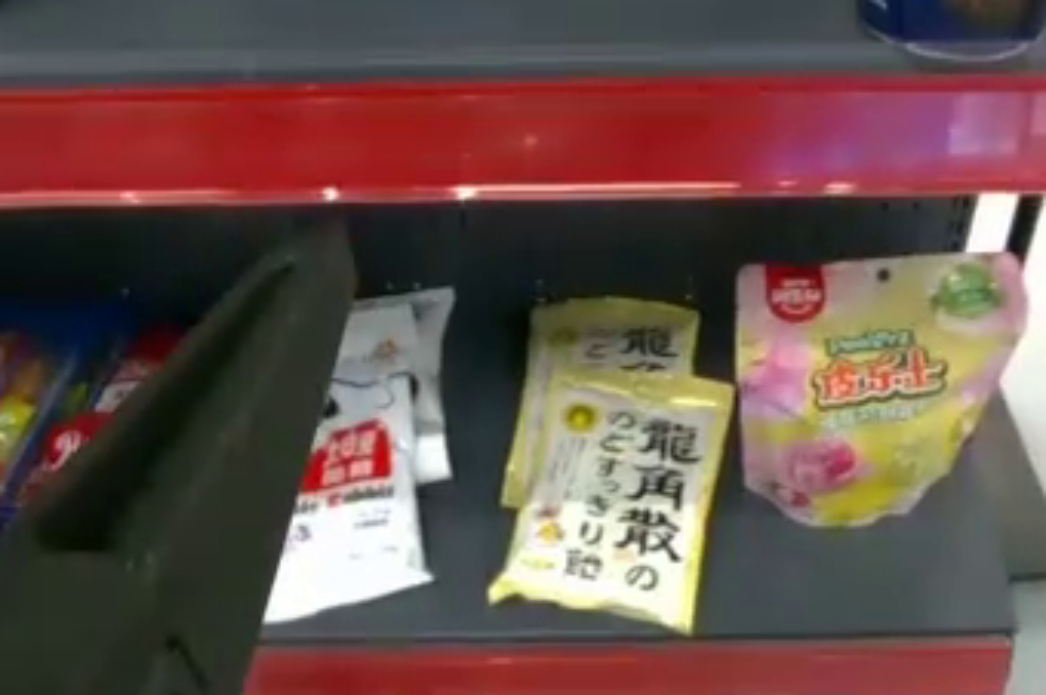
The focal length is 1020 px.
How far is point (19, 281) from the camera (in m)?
0.82
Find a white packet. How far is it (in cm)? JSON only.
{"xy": [358, 493], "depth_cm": 67.7}
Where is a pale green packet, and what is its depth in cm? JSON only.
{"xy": [875, 382], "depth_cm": 61.4}
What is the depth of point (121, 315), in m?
0.82
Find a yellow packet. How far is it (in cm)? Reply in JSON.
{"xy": [613, 478], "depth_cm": 69.3}
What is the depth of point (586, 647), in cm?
63.6
